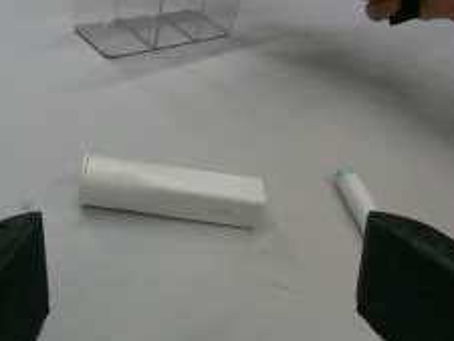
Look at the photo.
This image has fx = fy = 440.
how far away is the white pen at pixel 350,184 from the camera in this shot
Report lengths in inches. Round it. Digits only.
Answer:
10
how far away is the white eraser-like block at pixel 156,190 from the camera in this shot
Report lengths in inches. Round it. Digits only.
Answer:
8
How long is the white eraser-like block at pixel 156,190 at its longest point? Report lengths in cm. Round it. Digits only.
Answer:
9
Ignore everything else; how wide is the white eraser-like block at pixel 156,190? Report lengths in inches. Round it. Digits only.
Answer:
1
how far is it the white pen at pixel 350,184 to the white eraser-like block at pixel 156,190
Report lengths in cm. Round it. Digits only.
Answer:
11
